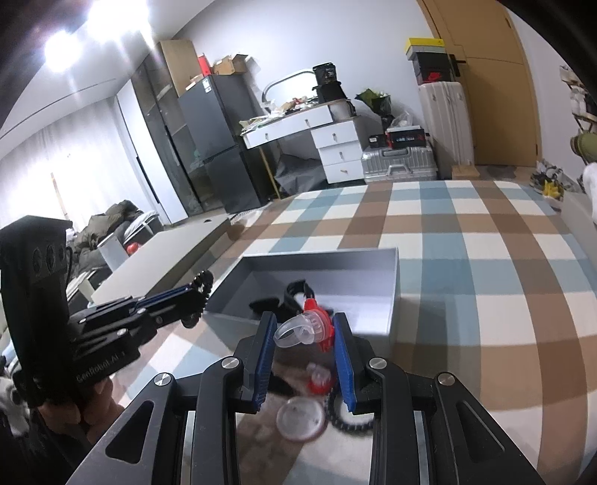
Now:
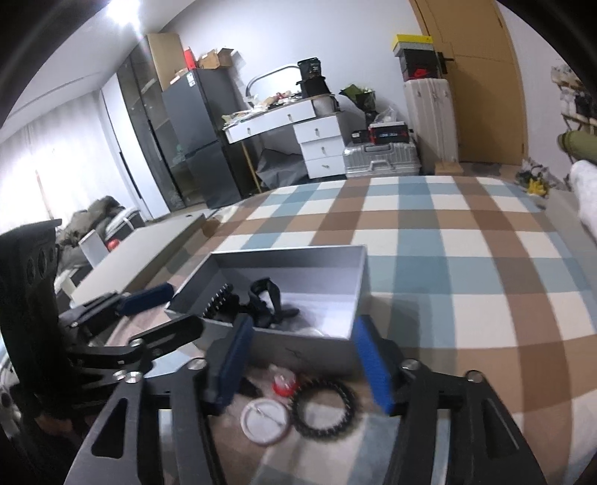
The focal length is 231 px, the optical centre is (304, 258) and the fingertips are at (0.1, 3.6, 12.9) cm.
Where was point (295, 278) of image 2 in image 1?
[328, 280]
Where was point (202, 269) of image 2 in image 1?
[234, 272]
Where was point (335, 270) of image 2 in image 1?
[369, 272]
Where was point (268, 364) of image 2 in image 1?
[307, 363]
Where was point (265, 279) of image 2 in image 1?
[301, 281]
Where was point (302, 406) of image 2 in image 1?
[338, 403]
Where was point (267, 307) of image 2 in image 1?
[302, 308]
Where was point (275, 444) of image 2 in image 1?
[312, 441]
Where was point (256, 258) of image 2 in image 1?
[289, 261]
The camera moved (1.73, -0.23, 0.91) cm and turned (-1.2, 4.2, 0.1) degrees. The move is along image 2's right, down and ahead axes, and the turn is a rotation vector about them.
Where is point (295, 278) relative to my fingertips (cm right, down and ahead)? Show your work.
Match in image 1: (328, 280)
Lens distortion: small
With the camera's turn undone = (328, 280) rotated by (1.2, -4.2, -0.1) degrees = (311, 275)
Shift in x = 311 - 295 = 16 px
Pixels from centre = 311 - 304 = 7 px
Depth = (focal length * move right - pixels from centre * move ahead) / shift = (231 * 1.73 - 7 * 0.91) / 16 = (399.63 - 6.37) / 16 = 393.26 / 16 = 24.6 cm
Right of the camera = (x - centre x) * depth / focal length = (295 - 304) * 24.6 / 231 = -1.0 cm
Down from the camera = (y - centre y) * depth / focal length = (278 - 258) * 24.6 / 231 = 2.1 cm
From the fingertips = (right, down, depth) - fingertips = (-1.0, 2.1, 24.6) - (0.1, 3.6, 12.9) = (-1.1, -1.5, 11.7) cm
Between the fingers? no
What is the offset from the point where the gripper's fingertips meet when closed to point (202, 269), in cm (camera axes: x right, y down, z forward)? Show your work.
Match in image 1: (234, 272)
Lens distortion: too large to triangulate
Depth by eye: about 24.6 cm
Right of the camera: about -11.7 cm
Down from the camera: about 1.2 cm
From the fingertips = (right, down, depth) - fingertips = (-11.7, 1.2, 24.6) - (0.1, 3.6, 12.9) = (-11.8, -2.4, 11.7) cm
Between the fingers? no
